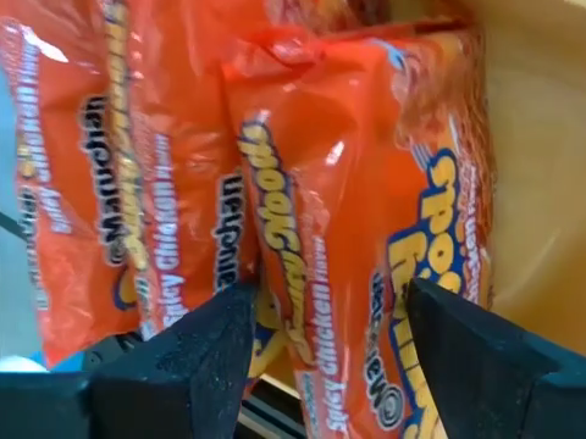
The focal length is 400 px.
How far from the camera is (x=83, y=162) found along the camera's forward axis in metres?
0.105

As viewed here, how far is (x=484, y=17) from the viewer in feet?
0.474

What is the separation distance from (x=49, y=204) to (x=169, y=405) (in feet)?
0.258

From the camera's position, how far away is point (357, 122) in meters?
0.084

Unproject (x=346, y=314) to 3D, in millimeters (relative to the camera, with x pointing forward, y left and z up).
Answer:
(91, -12, -22)

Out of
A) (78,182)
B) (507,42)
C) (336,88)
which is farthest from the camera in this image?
(507,42)

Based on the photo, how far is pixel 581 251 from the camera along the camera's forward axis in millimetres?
159

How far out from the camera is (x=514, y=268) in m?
0.176

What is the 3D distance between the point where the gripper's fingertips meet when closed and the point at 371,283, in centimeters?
1.8

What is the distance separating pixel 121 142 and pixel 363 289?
6.8cm

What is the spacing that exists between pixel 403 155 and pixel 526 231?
0.105 meters

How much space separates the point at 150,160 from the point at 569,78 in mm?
152

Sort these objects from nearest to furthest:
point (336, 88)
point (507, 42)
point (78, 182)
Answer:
point (336, 88)
point (78, 182)
point (507, 42)

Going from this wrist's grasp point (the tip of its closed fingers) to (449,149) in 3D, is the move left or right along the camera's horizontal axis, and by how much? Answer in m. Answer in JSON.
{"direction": "right", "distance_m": 0.034}

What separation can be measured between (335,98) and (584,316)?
0.139 meters

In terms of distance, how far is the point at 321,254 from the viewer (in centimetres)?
8.7

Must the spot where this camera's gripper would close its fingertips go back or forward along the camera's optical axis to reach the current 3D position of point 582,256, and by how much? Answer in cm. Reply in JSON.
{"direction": "forward", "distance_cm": 4.9}

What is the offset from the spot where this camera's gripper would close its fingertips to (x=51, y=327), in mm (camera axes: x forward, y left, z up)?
(7, 82, -12)

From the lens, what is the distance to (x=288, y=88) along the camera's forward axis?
0.083 metres

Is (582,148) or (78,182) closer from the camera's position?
(78,182)

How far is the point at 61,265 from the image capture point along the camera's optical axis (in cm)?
11.3

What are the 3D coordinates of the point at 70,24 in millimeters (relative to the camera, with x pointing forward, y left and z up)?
(95, 54, 47)

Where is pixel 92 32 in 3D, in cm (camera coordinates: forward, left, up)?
(9.6, 4.9, 4.6)

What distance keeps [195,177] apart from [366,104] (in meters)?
0.043

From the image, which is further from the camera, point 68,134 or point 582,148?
point 582,148

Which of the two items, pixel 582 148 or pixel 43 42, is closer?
pixel 43 42

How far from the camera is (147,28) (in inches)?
3.28
